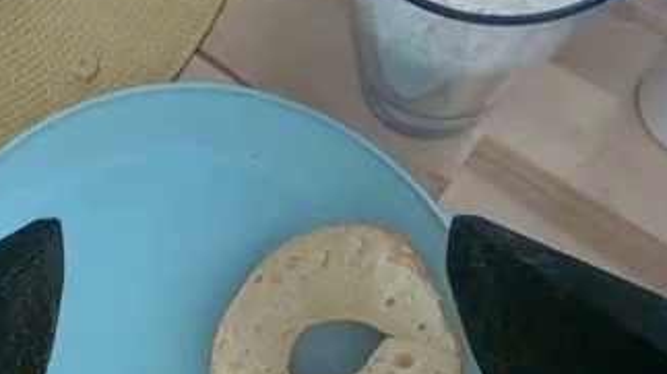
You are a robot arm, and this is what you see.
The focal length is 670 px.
- Is it more than 6 in from the camera to the round bread at (337, 360)? Answer yes or no.
- Yes.
- depth from camera for the spot at (104, 141)
Reply in plain English.
- I'd estimate 12.1 in.
- Find out if the spot at (160, 203) is farther than 7 in from the camera
Answer yes or no.
- Yes.
- What distance separates the spot at (378, 145) from the camera? Reply in plain English.
- Somewhere near 12.5 in.
- how far away is the spot at (52, 85) from the camera in this shot
Reply in plain English.
- The camera is 12.5 in from the spot at (52, 85).
- Quick sanity check: the spot at (252, 368) more than 20 in out from the camera? Answer yes or no.
- No.
- I'm trying to figure out if the spot at (535, 44) or the spot at (496, 176) is closer to the camera. Which? Reply in plain English.
- The closer one is the spot at (535, 44).
